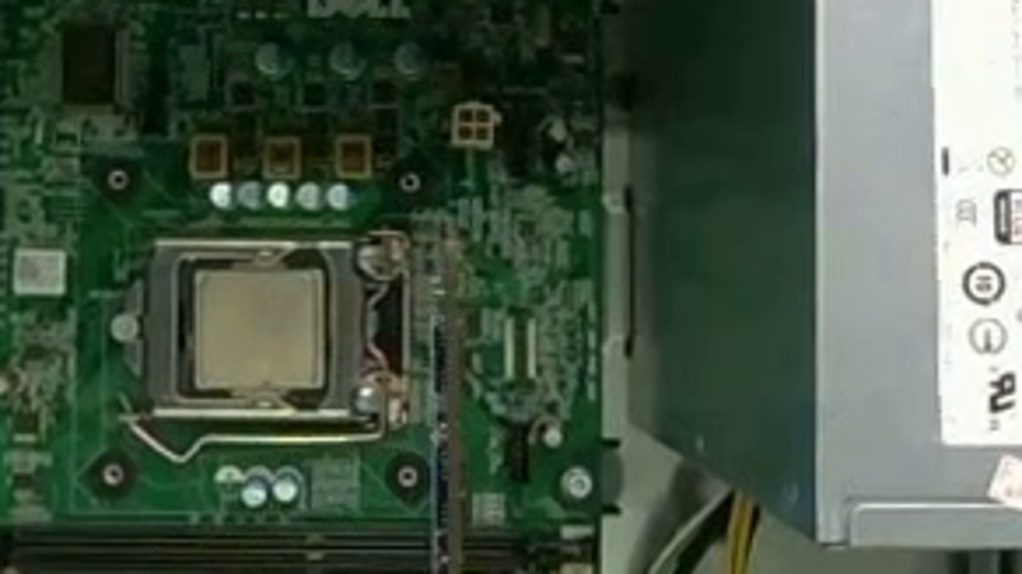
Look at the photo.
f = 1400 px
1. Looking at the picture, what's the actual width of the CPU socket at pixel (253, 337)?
Approx. 55 millimetres.
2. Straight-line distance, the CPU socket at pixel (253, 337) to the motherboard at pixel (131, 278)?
Approx. 35 millimetres.
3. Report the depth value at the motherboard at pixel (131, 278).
Approx. 355 millimetres.
